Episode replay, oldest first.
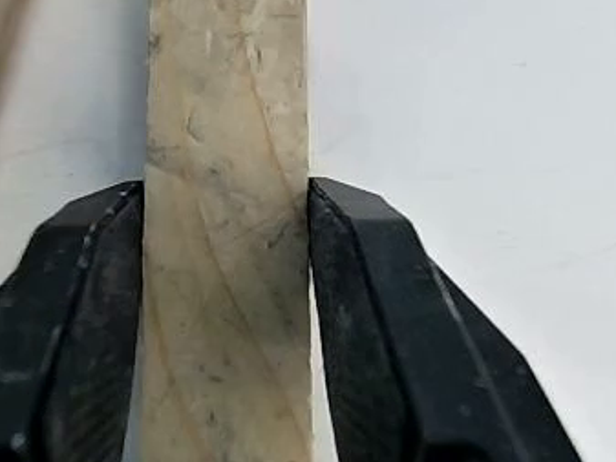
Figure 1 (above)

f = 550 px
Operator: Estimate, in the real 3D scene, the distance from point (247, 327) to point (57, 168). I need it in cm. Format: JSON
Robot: {"value_cm": 4.9}
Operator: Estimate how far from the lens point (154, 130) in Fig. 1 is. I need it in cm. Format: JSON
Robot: {"value_cm": 9.0}
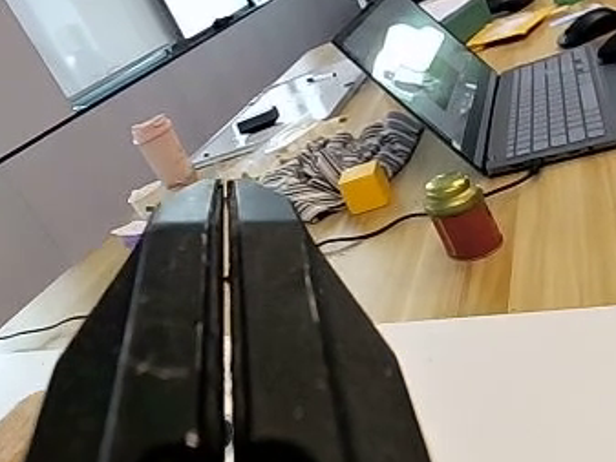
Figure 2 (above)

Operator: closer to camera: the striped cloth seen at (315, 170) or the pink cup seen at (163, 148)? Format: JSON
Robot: {"value": "striped cloth"}
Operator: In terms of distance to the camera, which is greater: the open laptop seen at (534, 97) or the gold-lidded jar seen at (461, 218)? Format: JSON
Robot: {"value": "open laptop"}
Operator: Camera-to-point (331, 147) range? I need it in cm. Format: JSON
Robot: {"value_cm": 93.2}
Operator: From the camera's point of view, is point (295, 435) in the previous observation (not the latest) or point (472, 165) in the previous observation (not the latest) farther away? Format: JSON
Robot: {"value": "point (472, 165) in the previous observation (not the latest)"}
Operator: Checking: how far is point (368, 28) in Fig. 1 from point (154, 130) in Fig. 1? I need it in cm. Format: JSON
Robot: {"value_cm": 4.9}
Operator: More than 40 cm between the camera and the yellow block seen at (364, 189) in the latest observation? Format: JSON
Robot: {"value": true}
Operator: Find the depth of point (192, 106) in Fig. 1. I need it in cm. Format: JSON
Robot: {"value_cm": 9.2}
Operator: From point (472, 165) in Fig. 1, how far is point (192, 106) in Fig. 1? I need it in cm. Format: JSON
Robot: {"value_cm": 5.6}
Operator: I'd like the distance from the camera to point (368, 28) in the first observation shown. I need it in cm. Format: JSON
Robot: {"value_cm": 11.1}
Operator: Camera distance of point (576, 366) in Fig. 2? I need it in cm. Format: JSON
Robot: {"value_cm": 39.6}
